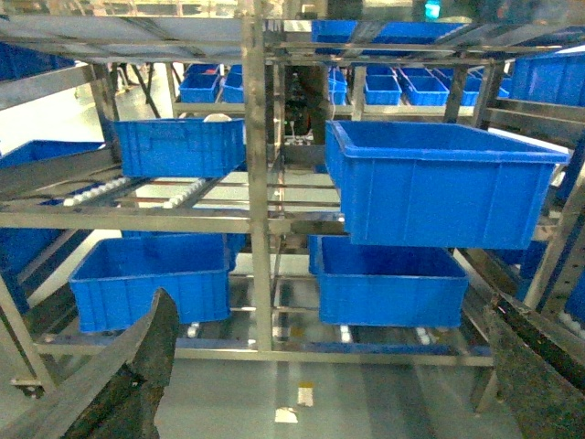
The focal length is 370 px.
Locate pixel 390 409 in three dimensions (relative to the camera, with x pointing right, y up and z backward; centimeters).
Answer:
(28.0, -57.4, -113.3)

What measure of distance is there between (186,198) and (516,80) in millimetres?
1208

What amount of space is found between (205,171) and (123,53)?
38.6cm

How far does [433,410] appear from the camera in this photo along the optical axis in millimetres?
1133

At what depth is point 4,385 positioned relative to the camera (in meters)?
1.17

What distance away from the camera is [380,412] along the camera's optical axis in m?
1.12

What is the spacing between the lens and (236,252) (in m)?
1.43

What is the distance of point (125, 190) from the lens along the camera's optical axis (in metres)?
1.05

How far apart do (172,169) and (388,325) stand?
2.558 feet

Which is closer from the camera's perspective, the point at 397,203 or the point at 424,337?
the point at 397,203

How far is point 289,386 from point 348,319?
0.33 meters

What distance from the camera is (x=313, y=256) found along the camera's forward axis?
54.15 inches

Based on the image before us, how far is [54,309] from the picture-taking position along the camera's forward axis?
1.09 meters

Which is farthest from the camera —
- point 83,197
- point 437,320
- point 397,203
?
point 437,320

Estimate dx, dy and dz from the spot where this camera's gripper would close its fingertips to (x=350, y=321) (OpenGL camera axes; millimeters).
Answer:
(138, -261, -980)

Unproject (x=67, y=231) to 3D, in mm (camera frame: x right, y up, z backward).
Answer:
(-787, -23, -1230)

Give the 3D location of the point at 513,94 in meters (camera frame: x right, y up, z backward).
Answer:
(0.766, 0.472, -1.318)

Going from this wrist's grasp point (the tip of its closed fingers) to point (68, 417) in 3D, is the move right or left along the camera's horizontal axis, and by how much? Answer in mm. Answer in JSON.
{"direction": "left", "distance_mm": 47}

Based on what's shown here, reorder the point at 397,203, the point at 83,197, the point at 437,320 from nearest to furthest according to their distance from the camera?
the point at 397,203
the point at 83,197
the point at 437,320

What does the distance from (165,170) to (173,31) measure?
0.40 m

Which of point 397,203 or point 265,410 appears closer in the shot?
point 397,203

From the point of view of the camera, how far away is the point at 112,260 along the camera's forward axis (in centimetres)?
121.9

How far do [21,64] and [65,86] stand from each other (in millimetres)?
124

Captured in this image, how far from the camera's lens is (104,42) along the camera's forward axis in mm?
854

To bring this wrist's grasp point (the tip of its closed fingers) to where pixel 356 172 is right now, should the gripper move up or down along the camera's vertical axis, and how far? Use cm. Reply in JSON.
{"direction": "up", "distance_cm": 10.6}

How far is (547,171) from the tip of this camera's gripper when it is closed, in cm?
62.8

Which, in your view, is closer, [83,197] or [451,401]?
[83,197]
